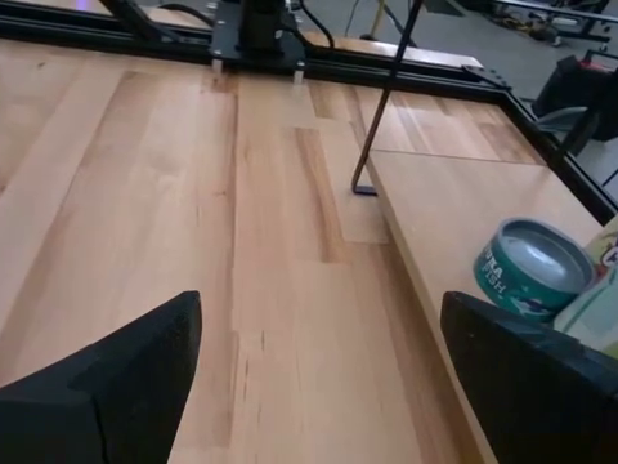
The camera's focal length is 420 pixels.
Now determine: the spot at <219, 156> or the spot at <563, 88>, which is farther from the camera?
spot at <563, 88>
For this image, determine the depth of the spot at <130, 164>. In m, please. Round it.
0.37
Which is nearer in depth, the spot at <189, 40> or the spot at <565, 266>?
spot at <565, 266>
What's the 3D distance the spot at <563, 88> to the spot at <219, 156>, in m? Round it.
2.65
